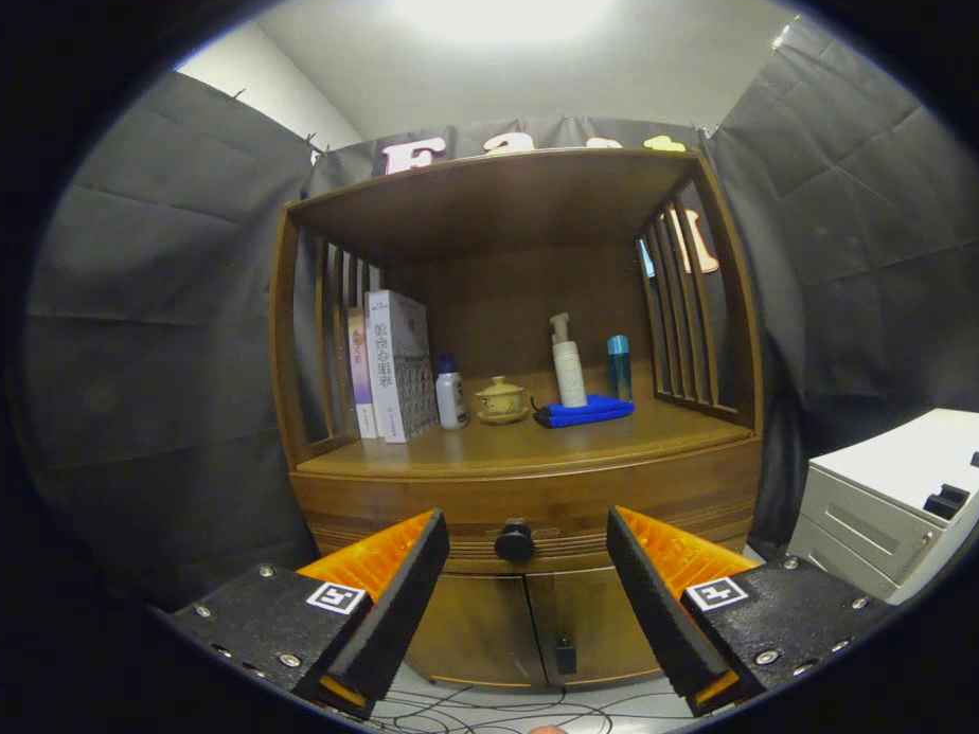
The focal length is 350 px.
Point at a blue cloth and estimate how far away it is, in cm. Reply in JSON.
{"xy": [601, 409], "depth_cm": 49.9}
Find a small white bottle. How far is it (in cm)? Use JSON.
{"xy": [450, 398], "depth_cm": 53.0}
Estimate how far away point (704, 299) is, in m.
0.40
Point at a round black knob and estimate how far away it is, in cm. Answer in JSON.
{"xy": [516, 547], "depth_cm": 26.9}
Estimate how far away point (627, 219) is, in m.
0.53
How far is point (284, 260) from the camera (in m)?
0.34
